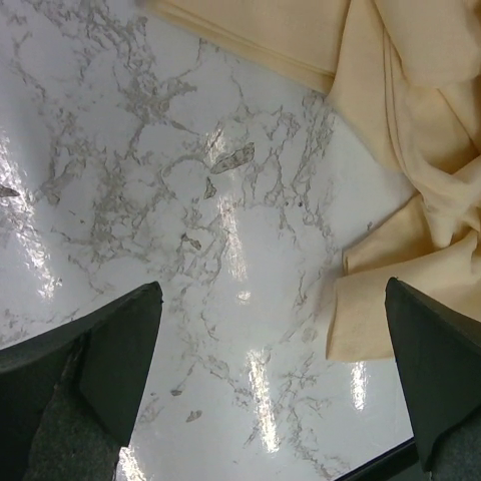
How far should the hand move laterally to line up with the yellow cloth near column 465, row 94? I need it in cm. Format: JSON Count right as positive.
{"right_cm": 11.6}
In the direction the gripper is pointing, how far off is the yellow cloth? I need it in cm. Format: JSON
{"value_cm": 13.7}
